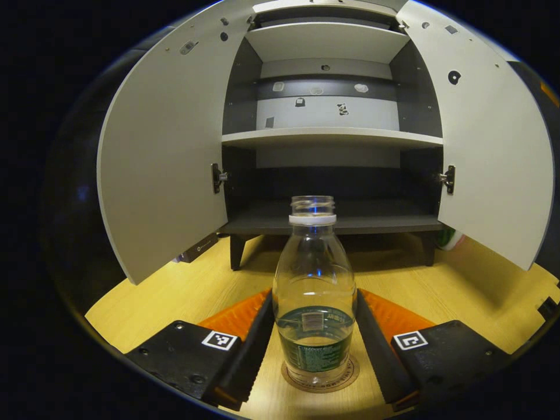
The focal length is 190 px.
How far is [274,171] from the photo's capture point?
57.9cm

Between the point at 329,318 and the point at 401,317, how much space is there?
4.7 cm

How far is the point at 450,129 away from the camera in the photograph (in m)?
0.217

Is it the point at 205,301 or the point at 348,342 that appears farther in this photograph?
the point at 205,301

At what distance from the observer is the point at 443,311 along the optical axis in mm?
185

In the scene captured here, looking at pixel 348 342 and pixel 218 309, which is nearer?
pixel 348 342

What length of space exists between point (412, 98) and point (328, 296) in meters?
0.607

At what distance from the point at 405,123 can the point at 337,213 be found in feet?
1.363

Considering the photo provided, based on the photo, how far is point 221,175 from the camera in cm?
33.8

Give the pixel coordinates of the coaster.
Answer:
(323, 387)

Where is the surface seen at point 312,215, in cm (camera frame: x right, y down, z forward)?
(1.9, 0.4, 10.8)

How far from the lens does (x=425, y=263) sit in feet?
1.101

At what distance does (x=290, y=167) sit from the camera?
0.569 metres

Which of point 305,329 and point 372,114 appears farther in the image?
point 372,114

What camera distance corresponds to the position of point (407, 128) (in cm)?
42.4

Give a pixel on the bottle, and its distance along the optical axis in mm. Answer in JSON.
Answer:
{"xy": [314, 303], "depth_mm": 100}

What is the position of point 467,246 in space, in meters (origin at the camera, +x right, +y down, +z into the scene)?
(0.583, 0.134, 0.352)

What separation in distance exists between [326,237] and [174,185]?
0.216 meters

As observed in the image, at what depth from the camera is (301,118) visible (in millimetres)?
544
